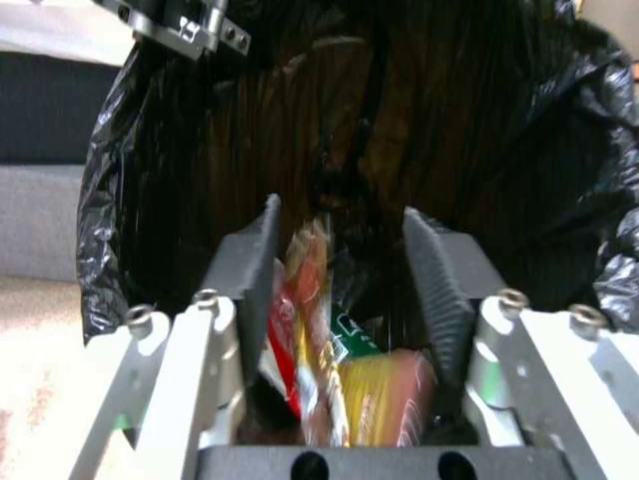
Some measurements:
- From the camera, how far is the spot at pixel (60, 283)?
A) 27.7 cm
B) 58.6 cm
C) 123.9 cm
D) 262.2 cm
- B
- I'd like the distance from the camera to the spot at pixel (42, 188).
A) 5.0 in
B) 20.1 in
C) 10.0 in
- B
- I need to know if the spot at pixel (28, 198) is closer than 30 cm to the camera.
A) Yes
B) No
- B
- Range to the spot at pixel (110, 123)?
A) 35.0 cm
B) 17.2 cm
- B
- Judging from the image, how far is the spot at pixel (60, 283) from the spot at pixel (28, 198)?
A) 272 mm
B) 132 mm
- B
